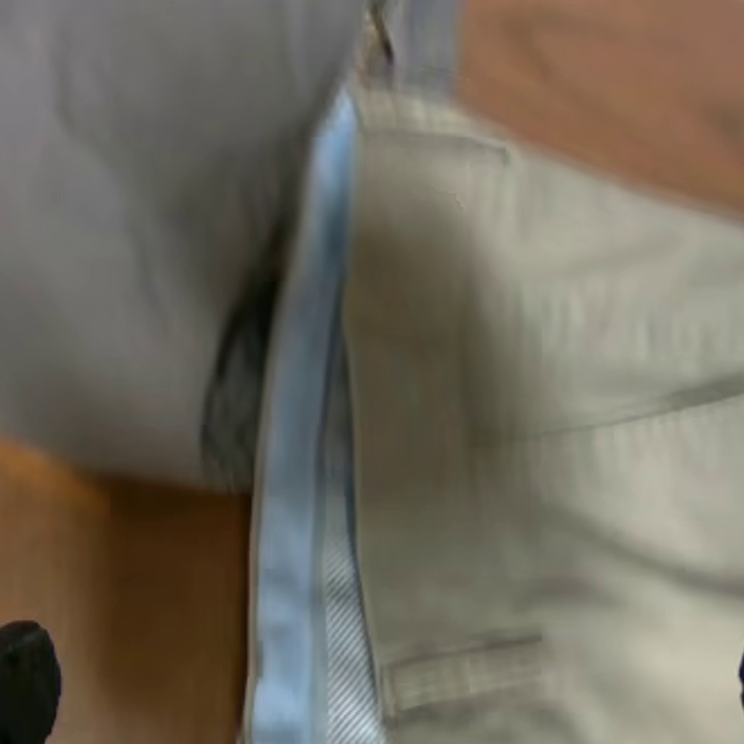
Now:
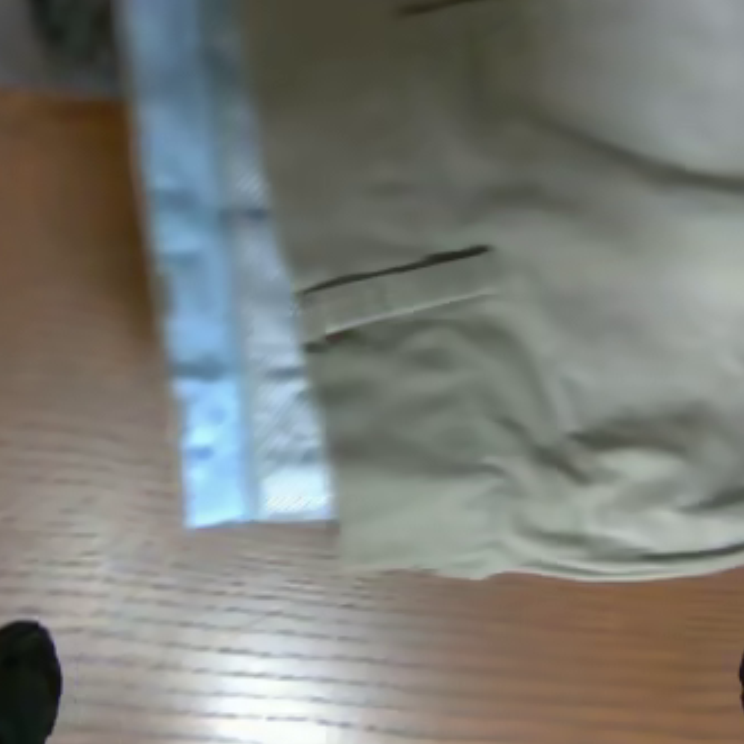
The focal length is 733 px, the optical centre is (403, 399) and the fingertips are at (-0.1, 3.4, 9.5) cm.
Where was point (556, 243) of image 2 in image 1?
[599, 635]
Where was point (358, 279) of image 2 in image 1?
[437, 658]
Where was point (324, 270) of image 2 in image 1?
[409, 648]
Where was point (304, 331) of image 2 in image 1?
[389, 704]
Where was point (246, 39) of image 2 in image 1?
[349, 450]
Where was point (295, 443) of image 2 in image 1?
out of view
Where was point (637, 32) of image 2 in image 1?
[646, 464]
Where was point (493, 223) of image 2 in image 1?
[544, 613]
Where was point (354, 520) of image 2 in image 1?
out of view
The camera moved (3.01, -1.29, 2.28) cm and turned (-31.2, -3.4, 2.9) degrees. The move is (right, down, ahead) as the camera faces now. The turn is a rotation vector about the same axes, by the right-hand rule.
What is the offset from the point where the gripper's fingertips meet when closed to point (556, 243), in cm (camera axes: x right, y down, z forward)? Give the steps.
Same point in image 1: (599, 635)
Lens distortion: small
With the camera's turn undone = (599, 635) rotated by (31.2, 3.4, -2.9) degrees = (645, 214)
Disparity in x = 645 - 556 = 89 px
Pixels from centre = 645 - 403 = 242 px
Depth = (focal length × move right - pixels from centre × move ahead) / disparity = (733 × 3.01 - 242 × 2.28) / 89 = (2206.33 - 551.76) / 89 = 1654.57 / 89 = 18.6 cm
Right of the camera = (x - centre x) × depth / focal length = (556 - 403) × 18.6 / 733 = 3.9 cm
Down from the camera = (y - centre y) × depth / focal length = (243 - 399) × 18.6 / 733 = -4.0 cm
Offset = (right, down, depth) - fingertips = (3.9, -4.0, 18.6) - (-0.1, 3.4, 9.5) = (4.0, -7.4, 9.1) cm
Between the fingers? no
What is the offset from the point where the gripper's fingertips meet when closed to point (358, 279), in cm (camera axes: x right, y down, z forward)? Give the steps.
Same point in image 1: (437, 658)
Lens distortion: small
With the camera's turn undone = (437, 658) rotated by (31.2, 3.4, -2.9) degrees = (482, 244)
Disparity in x = 482 - 358 = 124 px
Pixels from centre = 482 - 403 = 79 px
Depth = (focal length × move right - pixels from centre × move ahead) / disparity = (733 × 3.01 - 79 × 2.28) / 124 = (2206.33 - 180.12) / 124 = 2026.21 / 124 = 16.3 cm
Right of the camera = (x - centre x) × depth / focal length = (358 - 403) × 16.3 / 733 = -1.0 cm
Down from the camera = (y - centre y) × depth / focal length = (279 - 399) × 16.3 / 733 = -2.7 cm
Offset = (right, down, depth) - fingertips = (-1.0, -2.7, 16.3) - (-0.1, 3.4, 9.5) = (-0.9, -6.1, 6.8) cm
Between the fingers? no
